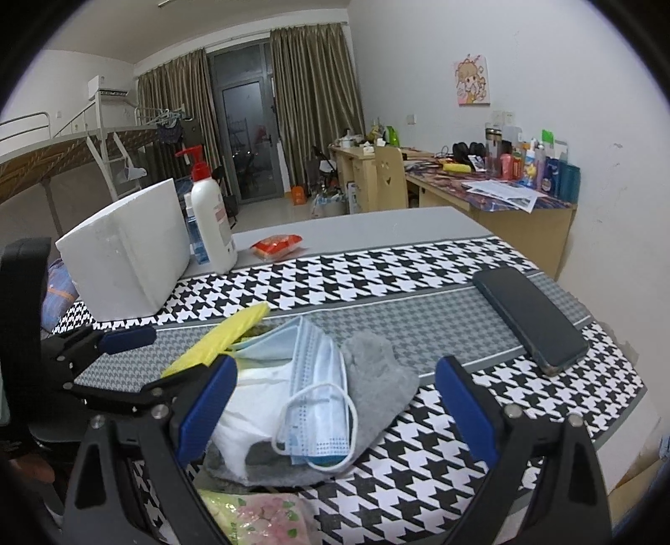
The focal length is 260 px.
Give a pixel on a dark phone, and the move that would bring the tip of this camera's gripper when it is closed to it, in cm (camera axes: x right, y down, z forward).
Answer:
(530,319), offset (19.7, -0.2, 7.5)

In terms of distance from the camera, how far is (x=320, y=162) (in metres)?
2.906

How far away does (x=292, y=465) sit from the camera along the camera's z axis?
0.417 feet

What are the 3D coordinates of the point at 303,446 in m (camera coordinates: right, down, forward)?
(-0.018, 0.092, 0.125)

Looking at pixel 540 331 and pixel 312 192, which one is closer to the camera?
pixel 540 331

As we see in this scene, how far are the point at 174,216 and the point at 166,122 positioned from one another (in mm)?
2876

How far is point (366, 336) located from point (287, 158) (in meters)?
3.679

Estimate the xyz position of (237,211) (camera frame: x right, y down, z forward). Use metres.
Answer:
(-1.392, -1.056, 3.349)

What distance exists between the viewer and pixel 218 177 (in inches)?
96.30

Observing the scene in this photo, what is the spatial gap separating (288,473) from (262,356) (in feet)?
0.311

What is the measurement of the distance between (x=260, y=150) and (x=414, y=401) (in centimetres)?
401.0

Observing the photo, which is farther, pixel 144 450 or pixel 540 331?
pixel 540 331

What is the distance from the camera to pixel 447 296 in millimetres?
273

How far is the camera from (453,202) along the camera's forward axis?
0.638m

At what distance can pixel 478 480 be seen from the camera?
0.111 metres

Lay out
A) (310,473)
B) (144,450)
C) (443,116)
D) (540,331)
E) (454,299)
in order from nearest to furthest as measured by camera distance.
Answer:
(144,450) → (310,473) → (540,331) → (454,299) → (443,116)

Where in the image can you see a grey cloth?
(377, 369)

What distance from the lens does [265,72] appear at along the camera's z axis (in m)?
2.689

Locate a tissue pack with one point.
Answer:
[260,520]

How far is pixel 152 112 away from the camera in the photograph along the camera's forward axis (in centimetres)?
242.9
